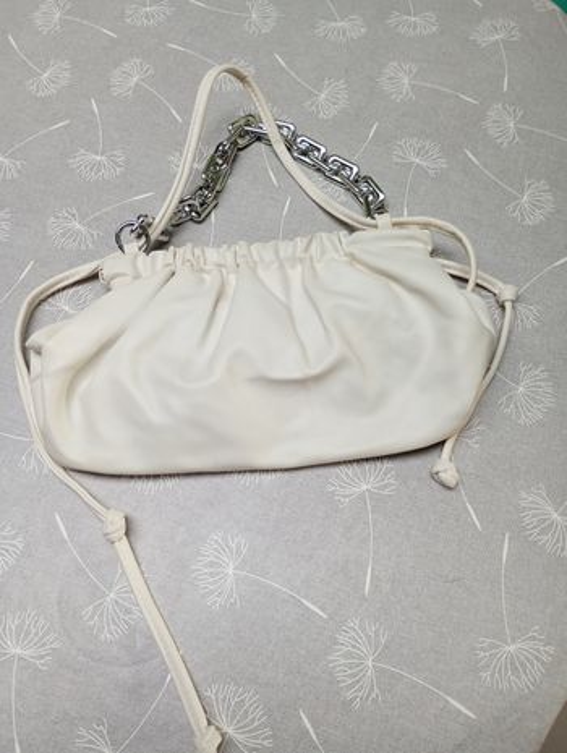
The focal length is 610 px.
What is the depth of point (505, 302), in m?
0.392
